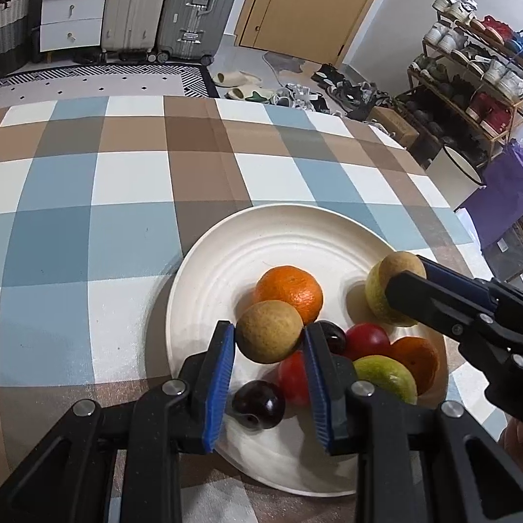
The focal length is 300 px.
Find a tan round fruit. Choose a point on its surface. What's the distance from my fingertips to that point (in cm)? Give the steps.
Where the fingertips would meet: pixel (268, 331), depth ≈ 13.1 cm
Tan round fruit: pixel (270, 327), depth ≈ 11.6 cm
Ahead = object depth − fingertip depth = 11.6 − 13.1 = -1.5 cm
Right of the fingertips ≈ 0.1 cm
Down from the fingertips ≈ -0.6 cm
Straight-line distance = √(ahead² + right² + down²) = √((-1.5)² + 0.1² + (-0.6)²) = 1.6 cm
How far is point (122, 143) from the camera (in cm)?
24.0
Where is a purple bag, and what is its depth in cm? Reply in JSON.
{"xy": [516, 177], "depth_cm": 91.1}
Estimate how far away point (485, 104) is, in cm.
99.6
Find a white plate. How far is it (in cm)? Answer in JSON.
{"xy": [338, 250], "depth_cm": 23.4}
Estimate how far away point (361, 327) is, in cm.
17.9
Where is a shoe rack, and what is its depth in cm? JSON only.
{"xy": [492, 142], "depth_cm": 102.5}
